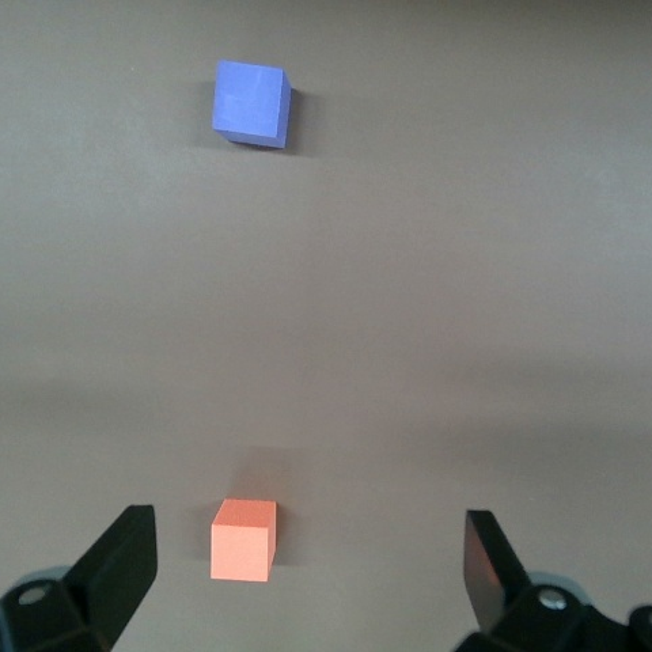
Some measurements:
**Question:** Does the blue block near column 251, row 94 lie on the left-hand or right-hand side of the gripper?
(1) right
(2) left
**Answer:** (2)

**Question:** Work out how the tool tip must move in its own frame to touch the orange block near column 245, row 523.
(1) left: 97 millimetres; down: 194 millimetres; forward: 376 millimetres
(2) right: 97 millimetres; down: 194 millimetres; forward: 376 millimetres
(3) left: 97 millimetres; up: 194 millimetres; forward: 376 millimetres
(4) right: 97 millimetres; up: 194 millimetres; forward: 376 millimetres
**Answer:** (1)

**Question:** Forward distance along the approach axis, fingertips to the blue block near column 251, row 94?
(1) 1088 millimetres
(2) 187 millimetres
(3) 604 millimetres
(4) 336 millimetres
**Answer:** (4)

